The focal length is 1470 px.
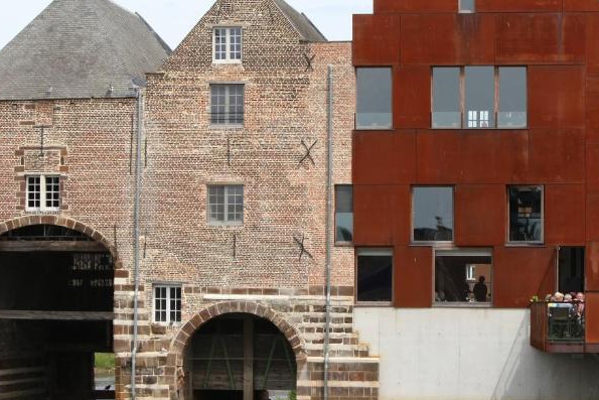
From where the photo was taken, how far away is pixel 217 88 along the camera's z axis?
126ft

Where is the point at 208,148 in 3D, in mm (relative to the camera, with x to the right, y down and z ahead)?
(-2353, -1333, 38285)

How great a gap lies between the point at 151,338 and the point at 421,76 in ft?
31.8

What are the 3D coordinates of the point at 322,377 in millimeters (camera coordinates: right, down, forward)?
(583, 4466, 37116)

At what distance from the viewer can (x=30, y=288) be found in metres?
43.8

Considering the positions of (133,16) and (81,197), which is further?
(133,16)

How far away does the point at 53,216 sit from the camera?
127 feet

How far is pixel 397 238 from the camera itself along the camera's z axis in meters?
37.1

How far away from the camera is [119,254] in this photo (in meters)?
38.4

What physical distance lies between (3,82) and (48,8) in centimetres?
318

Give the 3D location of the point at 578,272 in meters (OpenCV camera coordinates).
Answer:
(6.99, 1.82, 36.96)

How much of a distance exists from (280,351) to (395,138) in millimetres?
6896

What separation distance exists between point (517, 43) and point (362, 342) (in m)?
8.44

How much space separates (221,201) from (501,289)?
24.8ft

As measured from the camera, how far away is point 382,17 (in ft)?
123

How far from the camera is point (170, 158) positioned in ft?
126

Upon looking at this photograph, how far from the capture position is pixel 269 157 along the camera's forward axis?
37.9m

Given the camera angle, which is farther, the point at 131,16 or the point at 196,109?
the point at 131,16

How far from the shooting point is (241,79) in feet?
125

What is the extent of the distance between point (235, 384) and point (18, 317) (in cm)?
612
